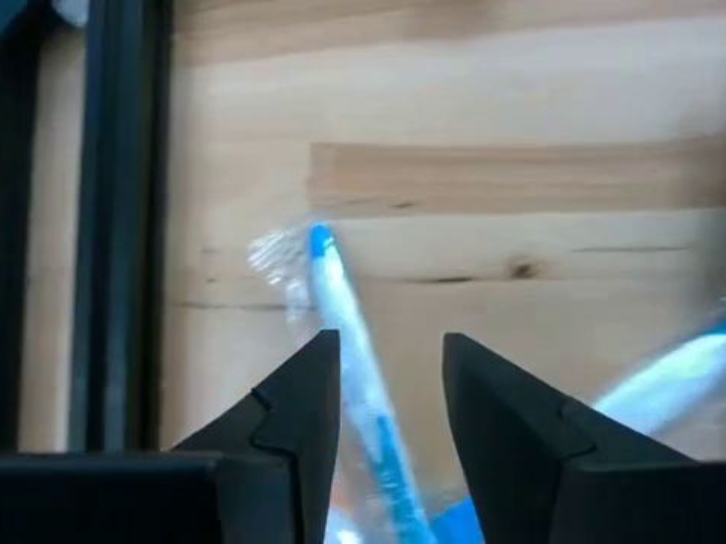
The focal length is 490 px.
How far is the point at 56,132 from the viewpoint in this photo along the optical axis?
174mm

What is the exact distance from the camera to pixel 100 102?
15.4cm

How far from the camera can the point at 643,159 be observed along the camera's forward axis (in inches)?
5.70

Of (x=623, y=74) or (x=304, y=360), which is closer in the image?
(x=304, y=360)

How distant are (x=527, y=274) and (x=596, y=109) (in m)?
0.054

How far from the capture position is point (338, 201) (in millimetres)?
157

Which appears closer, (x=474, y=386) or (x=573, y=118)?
(x=474, y=386)

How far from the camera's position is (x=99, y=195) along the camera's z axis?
152 millimetres

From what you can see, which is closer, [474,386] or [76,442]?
[474,386]

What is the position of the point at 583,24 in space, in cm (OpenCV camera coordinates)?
(6.7, -7.5, 15.1)

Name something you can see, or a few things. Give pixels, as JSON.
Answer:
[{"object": "blue-handled wrapped toothbrush", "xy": [345, 327]}]

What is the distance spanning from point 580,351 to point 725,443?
0.041 m

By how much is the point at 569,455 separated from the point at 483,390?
0.074 feet

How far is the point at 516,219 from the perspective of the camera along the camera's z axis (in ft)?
0.486

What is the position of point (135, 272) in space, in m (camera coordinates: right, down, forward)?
(-0.071, 0.000, 0.151)

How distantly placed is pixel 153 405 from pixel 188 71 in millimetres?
115

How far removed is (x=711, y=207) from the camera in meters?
0.141

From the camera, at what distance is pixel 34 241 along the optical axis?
17.1 cm
